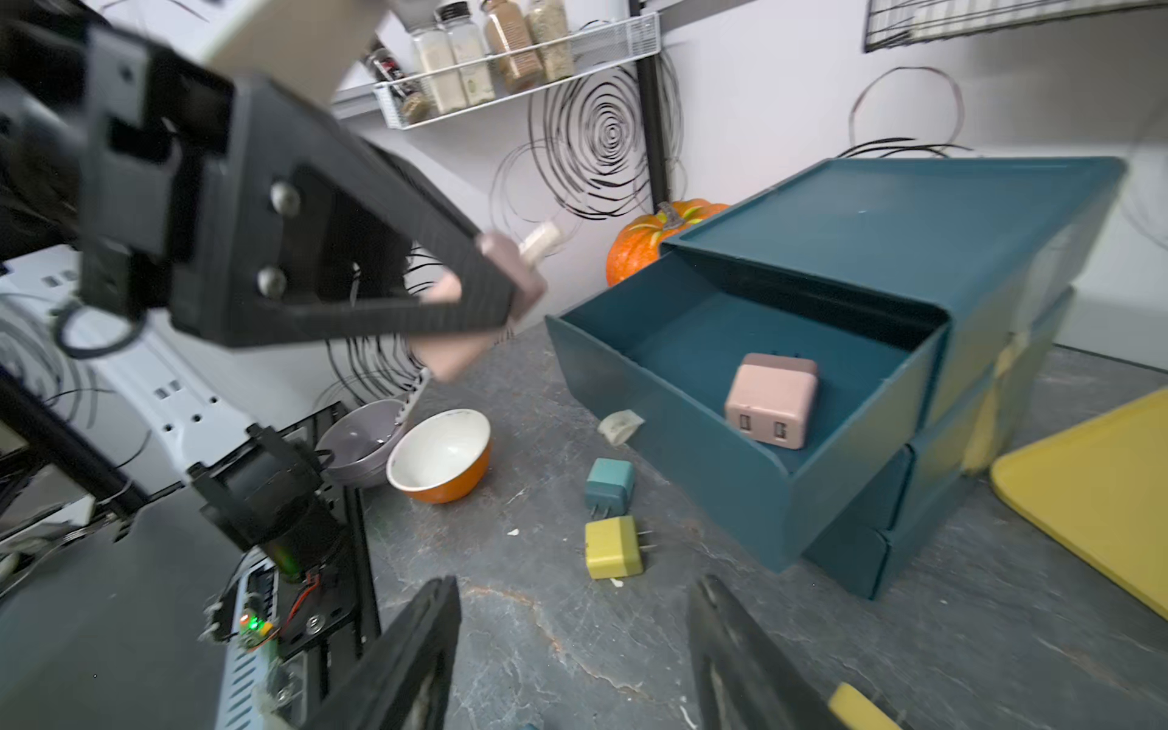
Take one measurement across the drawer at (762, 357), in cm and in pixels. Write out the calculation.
Physical span ≈ 19.2 cm
Opposite edges: (656, 262), (883, 465)
Span in pixels = √((883 − 656)² + (465 − 262)²) = 305 px
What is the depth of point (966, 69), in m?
0.448
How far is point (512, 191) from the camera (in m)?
0.738
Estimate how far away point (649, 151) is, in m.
0.841
